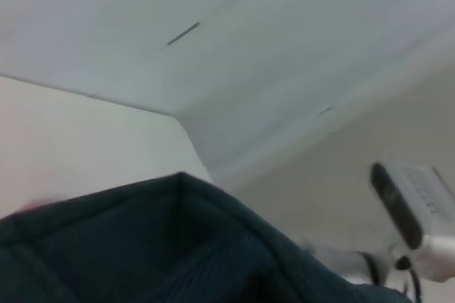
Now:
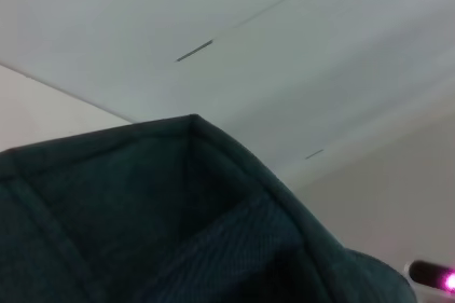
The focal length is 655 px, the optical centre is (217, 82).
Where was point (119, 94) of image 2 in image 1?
[111, 83]
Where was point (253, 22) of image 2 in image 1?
[239, 0]
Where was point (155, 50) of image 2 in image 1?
[141, 39]
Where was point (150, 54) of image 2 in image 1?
[136, 43]
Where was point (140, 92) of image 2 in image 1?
[133, 78]
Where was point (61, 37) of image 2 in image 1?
[40, 40]
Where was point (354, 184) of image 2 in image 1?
[368, 135]
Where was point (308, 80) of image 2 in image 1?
[307, 45]
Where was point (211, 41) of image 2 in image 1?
[198, 23]
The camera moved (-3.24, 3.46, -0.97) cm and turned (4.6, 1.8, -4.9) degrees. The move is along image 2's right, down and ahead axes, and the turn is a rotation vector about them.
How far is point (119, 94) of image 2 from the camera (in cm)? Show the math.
Match in image 1: (111, 83)
Lens distortion: small
Without the rotation = (111, 83) rotated by (-4.6, -1.8, 4.9) degrees = (88, 126)
Disparity in y = 126 − 94 = 32 px
Pixels from centre = 126 − 82 = 44 px
Depth = (focal length × move down − pixels from centre × move ahead) ÷ disparity = (655 × 3.46 − 44 × (-0.97)) ÷ 32 = (2266.3 − (-42.68)) ÷ 32 = 2308.98 ÷ 32 = 72.2 cm
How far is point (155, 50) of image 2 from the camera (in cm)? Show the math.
Match in image 1: (141, 39)
Lens distortion: small
Without the rotation = (141, 39) rotated by (-4.6, -1.8, 4.9) degrees = (122, 84)
Disparity in y = 84 − 50 = 34 px
Pixels from centre = 84 − 82 = 2 px
Depth = (focal length × move down − pixels from centre × move ahead) ÷ disparity = (655 × 3.46 − 2 × (-0.97)) ÷ 34 = (2266.3 − (-1.94)) ÷ 34 = 2268.24 ÷ 34 = 66.7 cm
